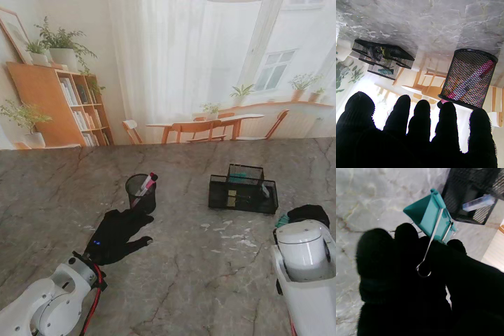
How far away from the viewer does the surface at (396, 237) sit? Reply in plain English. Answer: Seen from the camera, the surface at (396, 237) lies at a depth of 3.7 in.
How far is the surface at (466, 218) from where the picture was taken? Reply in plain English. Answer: From where the picture was taken, the surface at (466, 218) is about 9.0 in away.
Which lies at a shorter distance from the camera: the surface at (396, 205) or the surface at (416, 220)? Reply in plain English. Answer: Of the two, the surface at (396, 205) and the surface at (416, 220), the one nearest the camera is the surface at (416, 220).
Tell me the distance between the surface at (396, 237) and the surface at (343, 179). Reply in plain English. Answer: The distance from the surface at (396, 237) to the surface at (343, 179) is 2.8 in.
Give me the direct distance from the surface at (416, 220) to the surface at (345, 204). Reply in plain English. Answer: The distance from the surface at (416, 220) to the surface at (345, 204) is 3.0 in.
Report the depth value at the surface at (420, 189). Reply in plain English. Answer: In camera coordinates, the surface at (420, 189) has a depth of 6.3 in.
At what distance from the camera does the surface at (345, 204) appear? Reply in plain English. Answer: The z-distance from the camera to the surface at (345, 204) is 5.0 in.
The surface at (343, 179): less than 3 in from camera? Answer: no
